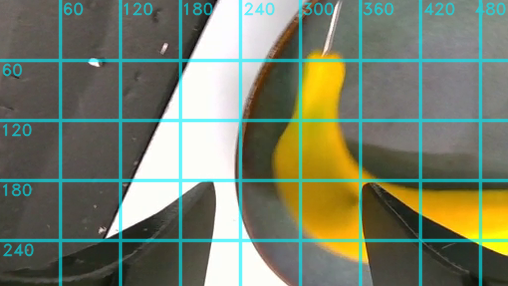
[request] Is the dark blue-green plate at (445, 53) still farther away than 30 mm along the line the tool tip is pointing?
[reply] Yes.
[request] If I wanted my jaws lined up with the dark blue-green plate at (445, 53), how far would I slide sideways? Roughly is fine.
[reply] Right by 66 mm.
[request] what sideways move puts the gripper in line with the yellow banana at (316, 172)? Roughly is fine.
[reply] Right by 12 mm.
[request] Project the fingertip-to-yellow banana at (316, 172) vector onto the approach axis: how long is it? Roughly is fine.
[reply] 14 mm.
